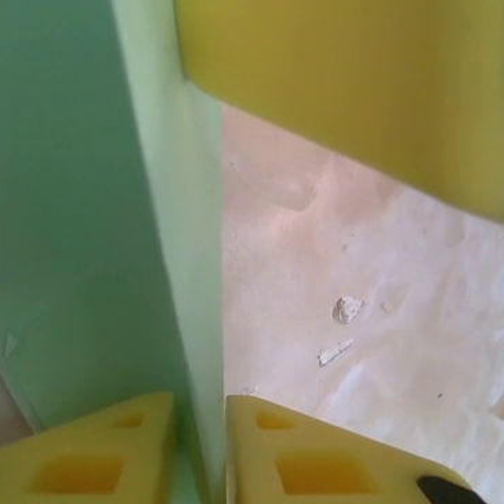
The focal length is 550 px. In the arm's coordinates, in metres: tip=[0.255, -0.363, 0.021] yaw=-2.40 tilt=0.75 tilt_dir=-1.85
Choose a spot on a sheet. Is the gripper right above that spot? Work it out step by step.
Sheet: at (42, 162)
Where the gripper would land: (201, 419)
Offset right in the image ≈ -0.026 m
Offset up in the image ≈ 0.044 m
Image right, in the arm's axes = (cos(yaw), sin(yaw)) = (cos(-2.40), sin(-2.40)) = (-0.737, -0.675)
Image up, in the arm's axes = (-sin(yaw), cos(yaw)) = (0.675, -0.737)
Move = offset right × image right + offset up × image up = -0.026 × (-0.737, -0.675) + 0.044 × (0.675, -0.737) = (0.049, -0.015) m
Goal = tip + move = (0.255, -0.363) + (0.049, -0.015) = (0.304, -0.378) m
Distance to move = √(0.049² + (-0.015)²) = 0.051 m
Lined up (within 0.02 m)? 0.051 ≥ 0.02, so no
